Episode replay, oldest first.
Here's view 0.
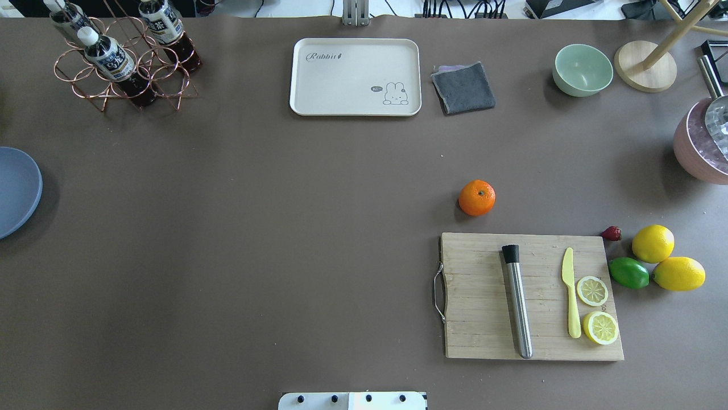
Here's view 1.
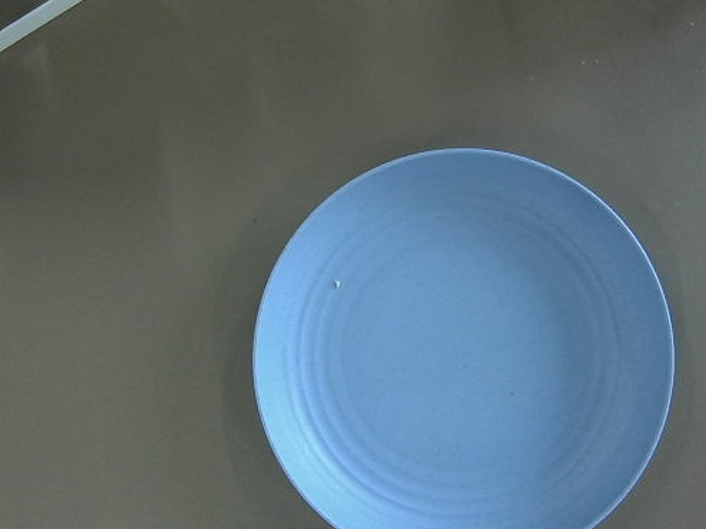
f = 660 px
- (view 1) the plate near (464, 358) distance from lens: 372 mm
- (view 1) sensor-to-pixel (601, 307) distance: 365 mm
